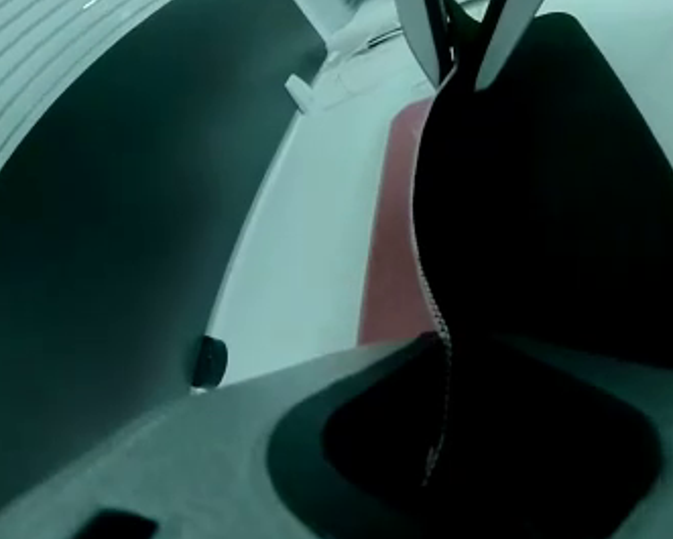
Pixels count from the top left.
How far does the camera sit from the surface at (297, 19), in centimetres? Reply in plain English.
The z-distance from the camera to the surface at (297, 19) is 45.2 cm.
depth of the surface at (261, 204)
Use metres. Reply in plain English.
The z-distance from the camera to the surface at (261, 204) is 0.410 m.
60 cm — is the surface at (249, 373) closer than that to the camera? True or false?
true
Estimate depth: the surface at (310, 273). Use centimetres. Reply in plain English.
The camera is separated from the surface at (310, 273) by 29.9 cm.
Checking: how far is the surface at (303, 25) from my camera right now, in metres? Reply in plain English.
From where the picture was taken, the surface at (303, 25) is about 0.464 m away.
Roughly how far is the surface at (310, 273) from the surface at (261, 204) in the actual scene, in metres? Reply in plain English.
Between the surface at (310, 273) and the surface at (261, 204), the distance is 0.159 m.
